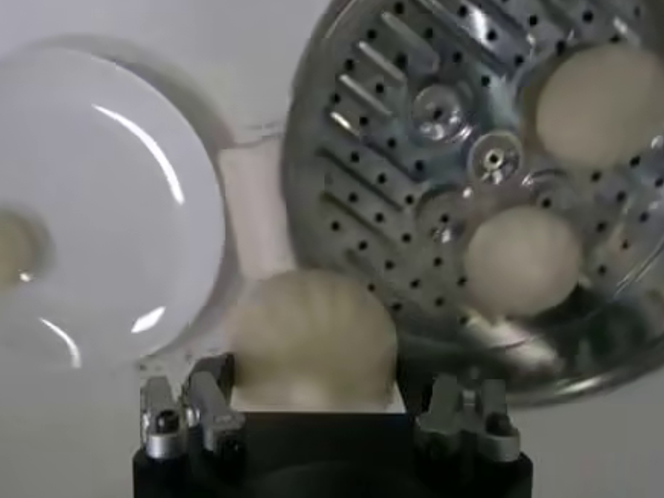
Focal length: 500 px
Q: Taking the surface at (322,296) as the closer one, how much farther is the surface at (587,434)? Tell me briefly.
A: It's 11.5 inches deeper.
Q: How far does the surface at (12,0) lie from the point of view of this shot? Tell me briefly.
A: Maybe 16.9 inches.
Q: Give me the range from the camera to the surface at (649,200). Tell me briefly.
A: 14.6 inches, roughly.
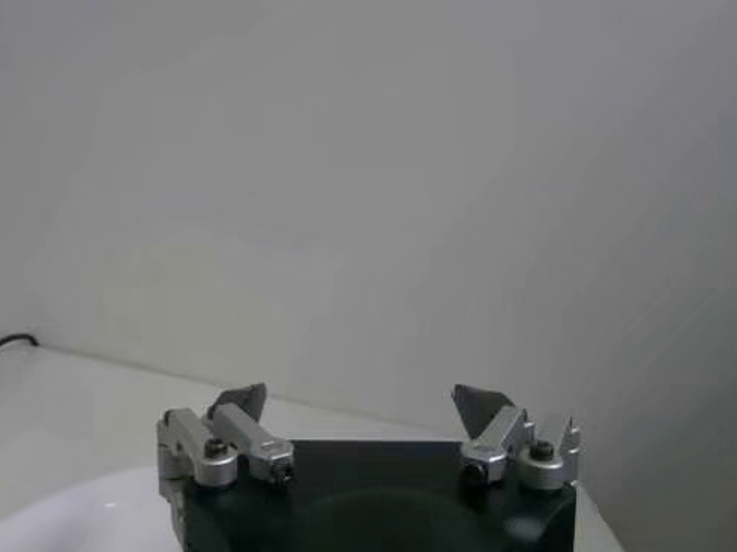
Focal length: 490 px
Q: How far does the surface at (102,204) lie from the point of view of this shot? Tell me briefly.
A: Maybe 21.1 inches.
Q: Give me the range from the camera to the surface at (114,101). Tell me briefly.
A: 20.2 inches, roughly.
